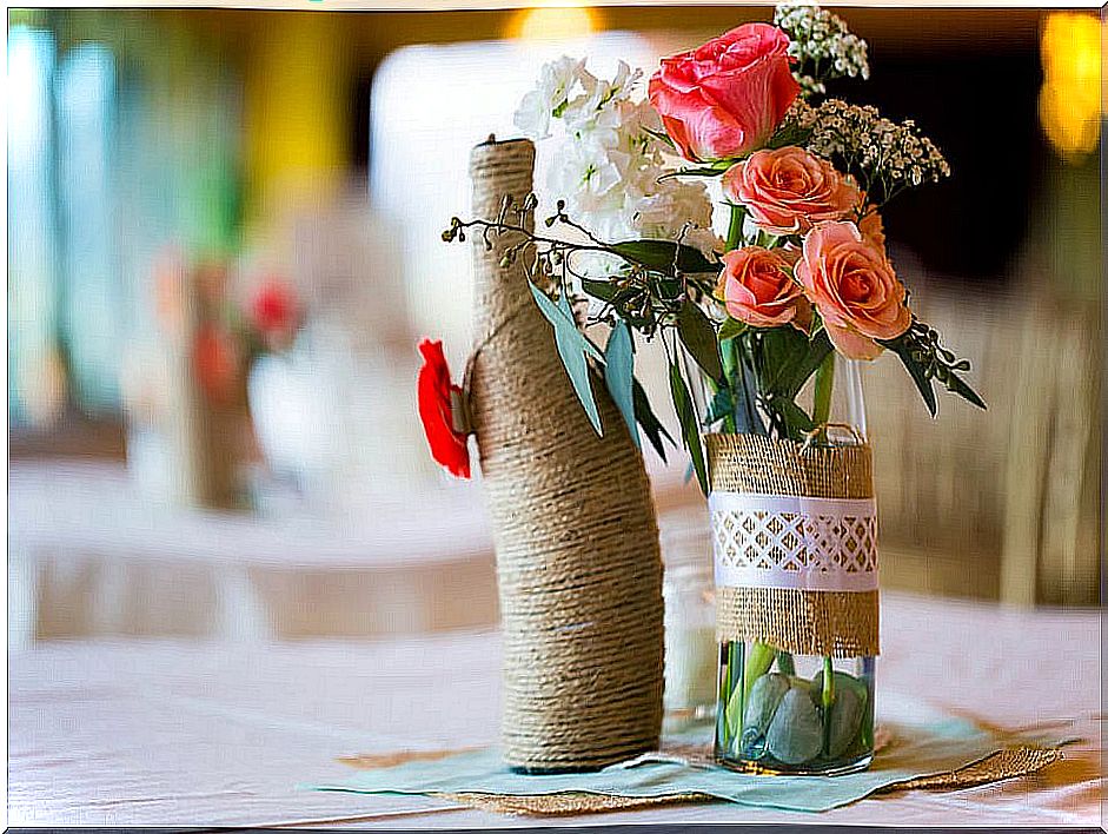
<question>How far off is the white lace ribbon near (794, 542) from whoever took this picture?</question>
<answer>90.1 cm.</answer>
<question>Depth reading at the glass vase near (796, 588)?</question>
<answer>90.1 cm.</answer>
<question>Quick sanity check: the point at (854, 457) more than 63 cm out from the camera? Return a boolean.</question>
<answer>True</answer>
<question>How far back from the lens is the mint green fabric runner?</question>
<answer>91.2 cm.</answer>
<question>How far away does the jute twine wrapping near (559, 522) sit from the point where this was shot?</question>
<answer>93.8 cm.</answer>
